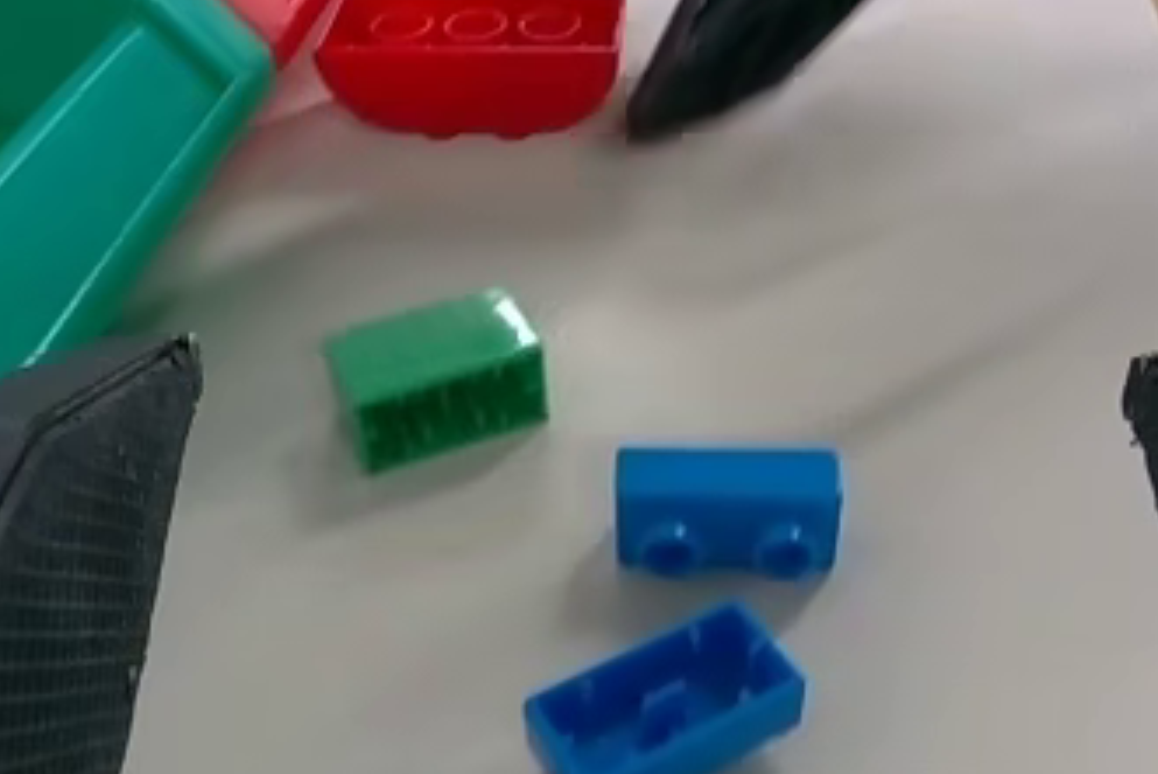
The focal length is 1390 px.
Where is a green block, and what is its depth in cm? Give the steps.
Location: (435, 379)
Edge pixels: (344, 406), (541, 346)
Size in the image = sqrt((541 - 344)^2 + (406 - 346)^2) = 206 px
Physical size: about 3.3 cm
Depth = focal length * physical size / size in the image = 1390 * 3.3 / 206 = 22.3 cm
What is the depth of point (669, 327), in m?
0.251
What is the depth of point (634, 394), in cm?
23.8
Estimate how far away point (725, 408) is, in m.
0.235
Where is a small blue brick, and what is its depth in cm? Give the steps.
Location: (690, 702)
Edge pixels: (549, 772), (784, 655)
Size in the image = sqrt((784 - 549)^2 + (772 - 655)^2) = 263 px
Physical size: about 3.4 cm
Depth = focal length * physical size / size in the image = 1390 * 3.4 / 263 = 18.0 cm
